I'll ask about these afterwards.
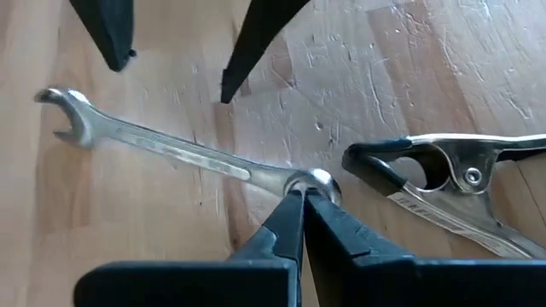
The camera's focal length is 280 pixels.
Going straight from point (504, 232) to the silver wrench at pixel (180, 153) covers 0.136 m.
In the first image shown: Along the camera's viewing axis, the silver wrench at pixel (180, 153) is 0.129 m out.
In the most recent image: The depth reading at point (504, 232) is 0.102 m.
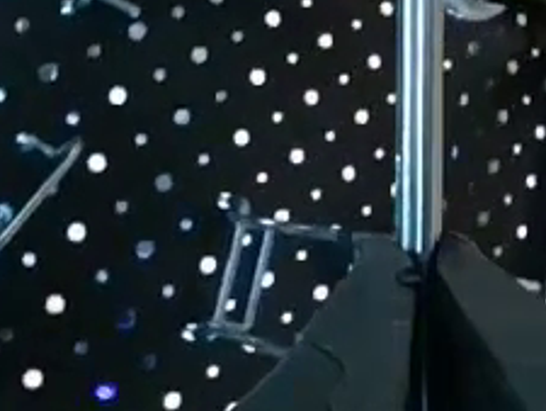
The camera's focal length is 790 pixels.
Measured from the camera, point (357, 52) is 0.335 m away.
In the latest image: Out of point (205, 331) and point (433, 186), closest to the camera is point (433, 186).
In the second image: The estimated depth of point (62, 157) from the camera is 0.284 m.
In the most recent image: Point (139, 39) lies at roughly 0.295 m from the camera.
